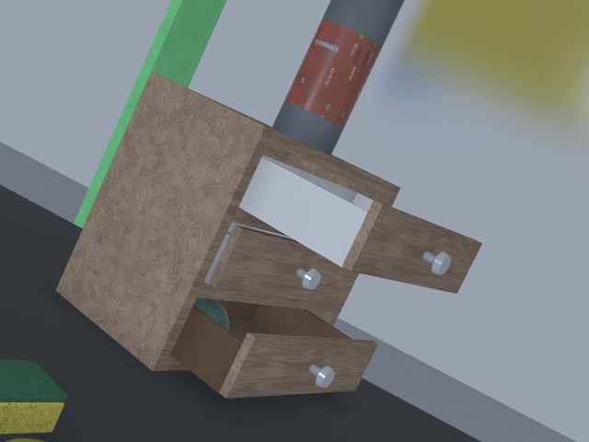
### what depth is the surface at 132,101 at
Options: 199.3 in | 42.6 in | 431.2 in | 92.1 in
92.1 in

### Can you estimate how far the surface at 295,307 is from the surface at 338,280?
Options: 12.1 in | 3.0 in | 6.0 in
3.0 in

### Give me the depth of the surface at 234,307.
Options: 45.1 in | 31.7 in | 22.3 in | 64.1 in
45.1 in

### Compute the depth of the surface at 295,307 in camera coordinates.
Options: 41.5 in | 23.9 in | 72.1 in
41.5 in

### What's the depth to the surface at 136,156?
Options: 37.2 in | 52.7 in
37.2 in

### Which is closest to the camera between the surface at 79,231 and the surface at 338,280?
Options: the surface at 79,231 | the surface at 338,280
the surface at 338,280

